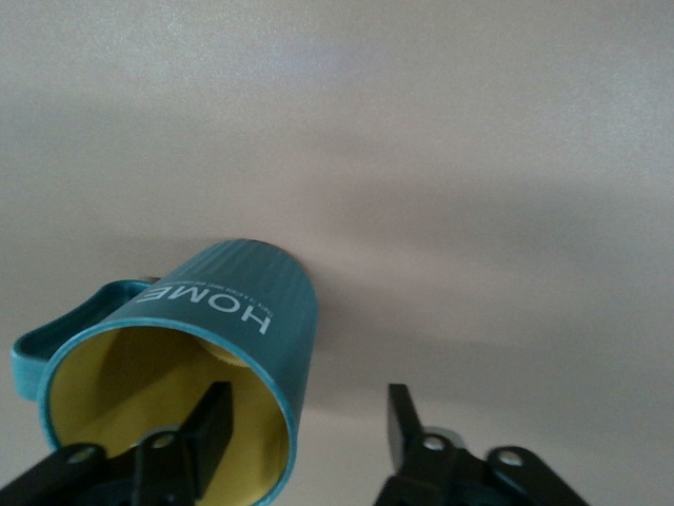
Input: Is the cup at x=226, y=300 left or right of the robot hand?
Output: left
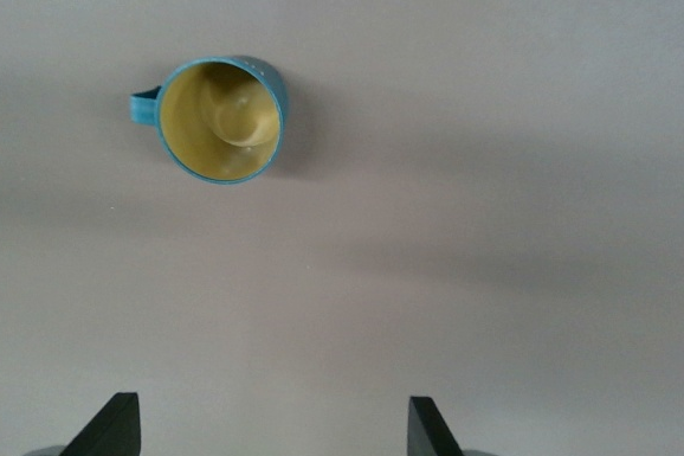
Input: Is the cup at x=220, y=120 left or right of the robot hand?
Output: left
